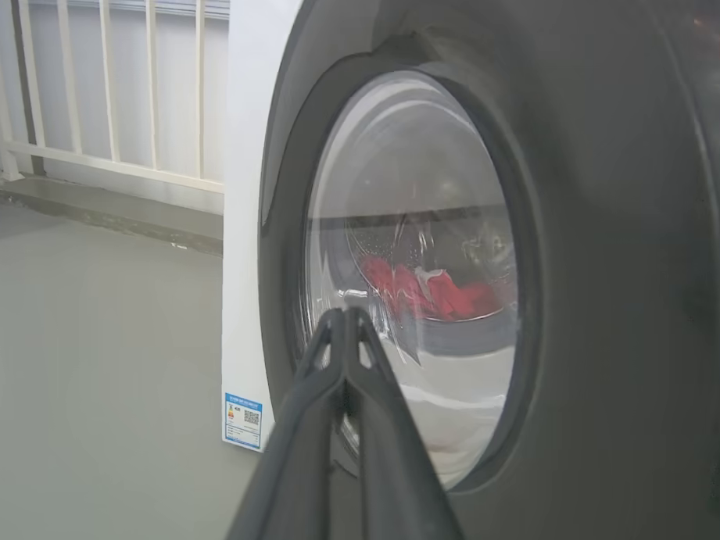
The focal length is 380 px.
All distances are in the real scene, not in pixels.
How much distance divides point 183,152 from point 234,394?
0.96 meters

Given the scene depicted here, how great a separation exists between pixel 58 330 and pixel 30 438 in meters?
0.33

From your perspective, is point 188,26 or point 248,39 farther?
point 188,26

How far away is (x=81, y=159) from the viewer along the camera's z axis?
1.29 metres

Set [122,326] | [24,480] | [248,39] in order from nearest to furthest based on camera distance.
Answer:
[248,39]
[24,480]
[122,326]

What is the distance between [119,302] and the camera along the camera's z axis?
3.291 feet

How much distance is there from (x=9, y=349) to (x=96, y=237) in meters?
0.60

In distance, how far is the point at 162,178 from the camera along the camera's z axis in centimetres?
128.8

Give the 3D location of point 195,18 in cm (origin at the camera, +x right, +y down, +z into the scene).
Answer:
(-45.6, -70.1, 105.5)

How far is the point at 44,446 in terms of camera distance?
0.61 metres

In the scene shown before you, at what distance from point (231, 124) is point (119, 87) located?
1067 millimetres

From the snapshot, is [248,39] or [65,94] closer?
[248,39]

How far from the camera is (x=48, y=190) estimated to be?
52.23 inches

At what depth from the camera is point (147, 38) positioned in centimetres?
110.3

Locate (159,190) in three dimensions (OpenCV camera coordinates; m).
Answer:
(-0.724, -0.287, 1.363)

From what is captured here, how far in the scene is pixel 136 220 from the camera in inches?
49.82

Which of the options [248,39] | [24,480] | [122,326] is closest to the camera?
[248,39]

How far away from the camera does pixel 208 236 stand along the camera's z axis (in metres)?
1.26

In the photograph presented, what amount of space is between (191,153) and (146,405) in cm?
85.1

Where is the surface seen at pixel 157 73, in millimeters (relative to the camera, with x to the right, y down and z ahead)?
(-621, -605, 1158)

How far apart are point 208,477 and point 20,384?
448 millimetres

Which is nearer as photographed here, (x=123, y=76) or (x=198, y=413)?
(x=198, y=413)

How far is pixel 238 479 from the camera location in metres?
0.63
